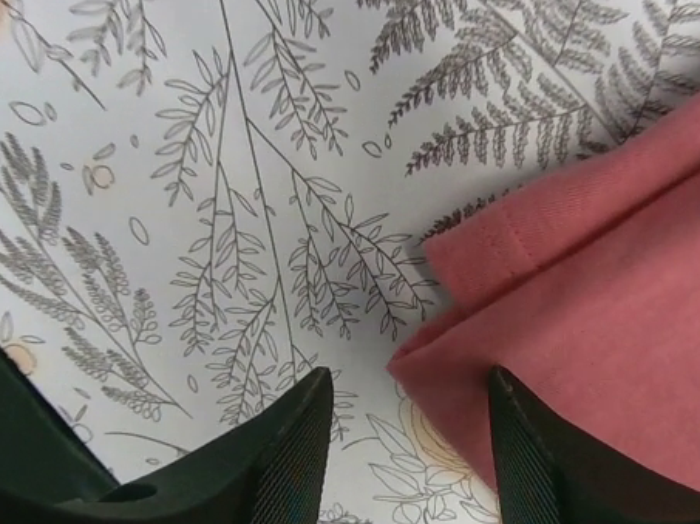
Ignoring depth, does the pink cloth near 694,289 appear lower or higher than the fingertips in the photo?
Higher
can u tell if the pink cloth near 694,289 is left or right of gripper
Right
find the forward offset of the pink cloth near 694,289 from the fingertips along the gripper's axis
0.3 inches
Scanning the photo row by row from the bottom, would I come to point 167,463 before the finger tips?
Yes
